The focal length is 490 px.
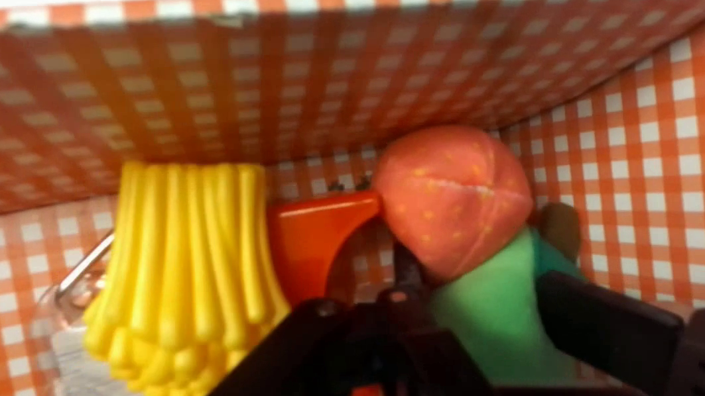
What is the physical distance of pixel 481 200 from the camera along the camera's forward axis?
14.7cm

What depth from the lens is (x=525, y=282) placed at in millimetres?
149

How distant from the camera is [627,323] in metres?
0.110

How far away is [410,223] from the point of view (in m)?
0.152

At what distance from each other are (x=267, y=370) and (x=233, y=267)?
5.4 centimetres

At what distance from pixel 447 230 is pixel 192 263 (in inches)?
3.03

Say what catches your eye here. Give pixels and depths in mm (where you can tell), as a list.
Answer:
- plush strawberry (453,197): 147 mm
- gingham-lined box (689,167)
- green plushy (503,321): 144 mm

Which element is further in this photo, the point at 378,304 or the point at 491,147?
the point at 491,147

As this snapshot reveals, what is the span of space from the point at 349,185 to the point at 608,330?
0.124 metres

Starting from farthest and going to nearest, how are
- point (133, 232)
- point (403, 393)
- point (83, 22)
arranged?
point (133, 232), point (403, 393), point (83, 22)

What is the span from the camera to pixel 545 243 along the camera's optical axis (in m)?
0.158

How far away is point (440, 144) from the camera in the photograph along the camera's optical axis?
0.514ft

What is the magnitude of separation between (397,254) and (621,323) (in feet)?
0.231

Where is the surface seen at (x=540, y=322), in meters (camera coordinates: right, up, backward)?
(0.058, -0.038, -0.145)

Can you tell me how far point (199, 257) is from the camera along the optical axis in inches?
5.72

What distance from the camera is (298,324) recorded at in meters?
0.112

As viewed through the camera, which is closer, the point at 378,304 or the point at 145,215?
the point at 378,304

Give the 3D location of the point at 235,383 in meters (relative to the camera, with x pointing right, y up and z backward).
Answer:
(-0.023, -0.036, -0.094)
